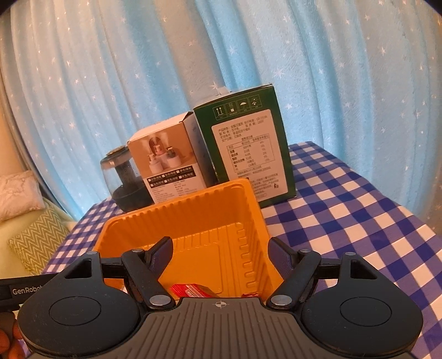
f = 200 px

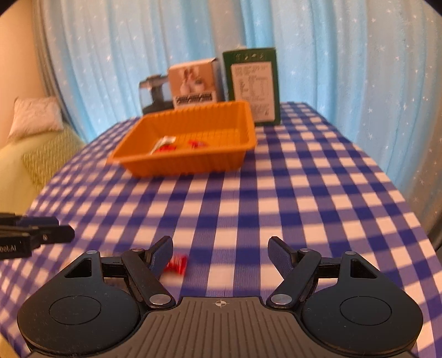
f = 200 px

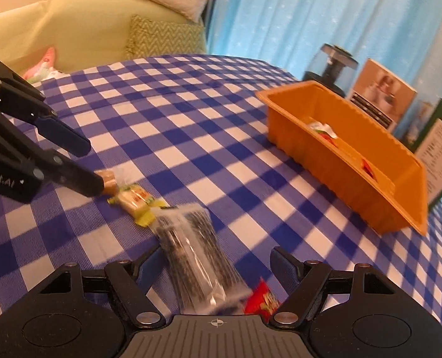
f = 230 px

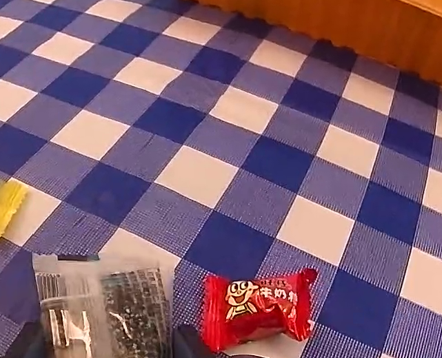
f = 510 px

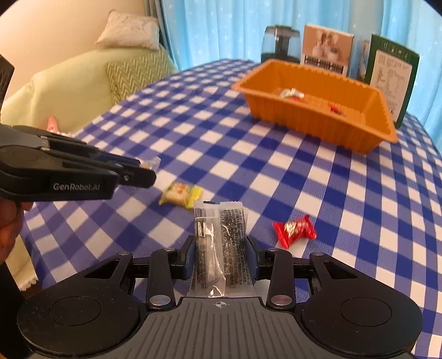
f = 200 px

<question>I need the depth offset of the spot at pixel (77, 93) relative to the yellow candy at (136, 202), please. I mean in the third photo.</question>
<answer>~11.5 centimetres</answer>
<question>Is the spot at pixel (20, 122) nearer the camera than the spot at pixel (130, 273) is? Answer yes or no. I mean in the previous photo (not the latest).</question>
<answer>No</answer>
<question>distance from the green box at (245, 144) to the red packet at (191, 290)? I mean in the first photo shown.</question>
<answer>~22.3 centimetres</answer>
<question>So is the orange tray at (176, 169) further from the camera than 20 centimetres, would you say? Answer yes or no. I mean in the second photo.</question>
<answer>Yes</answer>
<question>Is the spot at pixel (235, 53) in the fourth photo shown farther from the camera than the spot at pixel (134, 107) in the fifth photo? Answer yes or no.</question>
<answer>No</answer>
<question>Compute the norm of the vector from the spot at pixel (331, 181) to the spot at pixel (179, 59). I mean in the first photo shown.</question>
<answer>~49.9 centimetres</answer>
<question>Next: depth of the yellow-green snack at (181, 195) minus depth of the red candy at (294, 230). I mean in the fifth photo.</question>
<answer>~4.1 centimetres</answer>
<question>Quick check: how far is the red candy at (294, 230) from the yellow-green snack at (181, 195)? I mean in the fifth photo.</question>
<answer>~12.1 centimetres</answer>
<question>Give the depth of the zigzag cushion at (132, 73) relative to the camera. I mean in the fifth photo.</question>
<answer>~102.1 centimetres</answer>
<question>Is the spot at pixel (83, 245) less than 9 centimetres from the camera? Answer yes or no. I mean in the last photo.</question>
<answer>No</answer>
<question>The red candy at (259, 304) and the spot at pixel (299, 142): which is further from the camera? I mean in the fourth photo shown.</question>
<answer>The spot at pixel (299, 142)</answer>
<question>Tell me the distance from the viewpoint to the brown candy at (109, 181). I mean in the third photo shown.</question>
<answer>~18.4 centimetres</answer>
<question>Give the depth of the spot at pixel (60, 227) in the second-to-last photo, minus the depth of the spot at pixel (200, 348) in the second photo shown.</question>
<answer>16.0 centimetres</answer>
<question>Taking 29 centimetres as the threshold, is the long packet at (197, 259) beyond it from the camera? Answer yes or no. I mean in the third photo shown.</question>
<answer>No</answer>
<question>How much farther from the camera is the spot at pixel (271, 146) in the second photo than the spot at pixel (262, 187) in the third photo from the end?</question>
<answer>16.6 centimetres</answer>
